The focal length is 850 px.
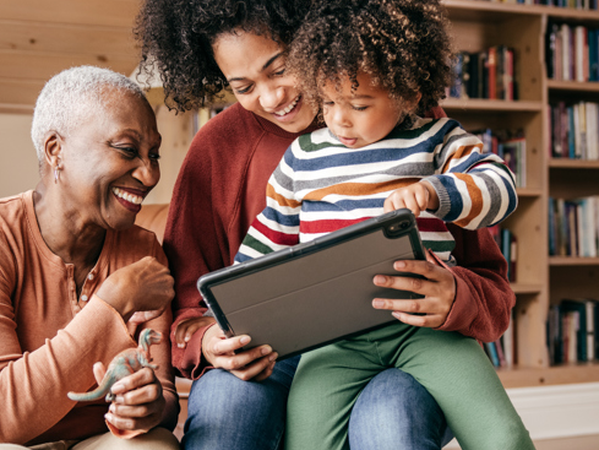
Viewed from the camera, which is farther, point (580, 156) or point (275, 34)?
point (580, 156)

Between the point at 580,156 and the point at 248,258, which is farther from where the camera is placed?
the point at 580,156

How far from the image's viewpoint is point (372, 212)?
1.30 m

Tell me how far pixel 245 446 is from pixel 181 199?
55 cm

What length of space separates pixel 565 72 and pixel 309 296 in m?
2.63

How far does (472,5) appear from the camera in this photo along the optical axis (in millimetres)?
3270

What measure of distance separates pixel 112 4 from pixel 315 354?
1946 mm

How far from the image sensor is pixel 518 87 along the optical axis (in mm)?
3457

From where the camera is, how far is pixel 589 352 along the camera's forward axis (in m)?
3.57

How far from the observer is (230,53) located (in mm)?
1503

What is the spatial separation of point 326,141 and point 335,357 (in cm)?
35

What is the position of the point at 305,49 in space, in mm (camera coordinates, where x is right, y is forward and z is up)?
(9, 1336, 272)

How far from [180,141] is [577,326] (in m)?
1.81

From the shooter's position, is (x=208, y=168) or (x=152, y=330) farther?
(x=208, y=168)

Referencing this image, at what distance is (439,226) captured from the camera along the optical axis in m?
1.33

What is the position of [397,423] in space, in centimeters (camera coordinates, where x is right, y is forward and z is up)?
(13, 113, -27)

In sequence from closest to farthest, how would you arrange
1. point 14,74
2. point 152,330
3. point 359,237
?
point 359,237, point 152,330, point 14,74

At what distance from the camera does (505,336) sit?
3407 millimetres

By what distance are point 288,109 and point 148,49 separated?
354 millimetres

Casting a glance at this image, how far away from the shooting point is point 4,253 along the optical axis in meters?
1.29

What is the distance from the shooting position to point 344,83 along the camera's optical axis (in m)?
1.29

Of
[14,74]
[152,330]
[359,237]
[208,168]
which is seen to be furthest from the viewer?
[14,74]

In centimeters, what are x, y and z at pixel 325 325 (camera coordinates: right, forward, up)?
(4, 121, -14)
